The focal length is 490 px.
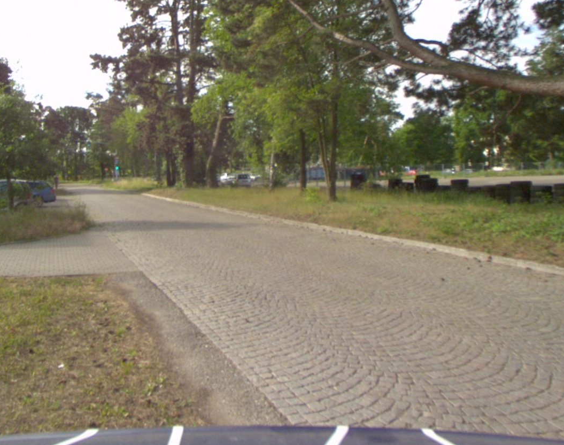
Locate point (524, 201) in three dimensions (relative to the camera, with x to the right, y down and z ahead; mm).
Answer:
(7765, -798, 18497)

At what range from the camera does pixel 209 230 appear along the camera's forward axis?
13896mm

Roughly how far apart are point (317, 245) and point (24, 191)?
452 inches

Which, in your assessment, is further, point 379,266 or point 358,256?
point 358,256

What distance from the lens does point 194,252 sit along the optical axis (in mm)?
10419

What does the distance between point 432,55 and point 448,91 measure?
1670mm

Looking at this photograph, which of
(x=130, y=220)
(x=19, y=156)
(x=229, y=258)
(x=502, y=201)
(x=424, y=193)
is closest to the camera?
(x=229, y=258)

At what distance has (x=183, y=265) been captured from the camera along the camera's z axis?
8.76m

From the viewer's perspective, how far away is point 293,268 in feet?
27.9

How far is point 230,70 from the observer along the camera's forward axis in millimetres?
15596

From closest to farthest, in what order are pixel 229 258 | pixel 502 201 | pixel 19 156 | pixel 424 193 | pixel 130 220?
1. pixel 229 258
2. pixel 19 156
3. pixel 130 220
4. pixel 502 201
5. pixel 424 193

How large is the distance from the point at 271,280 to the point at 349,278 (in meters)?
1.22

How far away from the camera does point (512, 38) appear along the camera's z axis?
14.9 m

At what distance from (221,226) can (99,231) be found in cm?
381

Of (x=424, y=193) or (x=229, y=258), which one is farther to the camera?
(x=424, y=193)

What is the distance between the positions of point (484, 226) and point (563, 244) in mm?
3052

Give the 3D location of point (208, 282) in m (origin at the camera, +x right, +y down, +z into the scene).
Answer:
(-1.20, 0.90, 7.41)

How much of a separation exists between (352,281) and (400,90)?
1191 centimetres

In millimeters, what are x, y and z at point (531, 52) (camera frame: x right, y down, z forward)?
(6652, -4801, 15045)

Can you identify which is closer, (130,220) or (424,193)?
(130,220)

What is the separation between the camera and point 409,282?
7.61 m

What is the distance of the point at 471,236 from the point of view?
1106cm

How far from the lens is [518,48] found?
15012mm
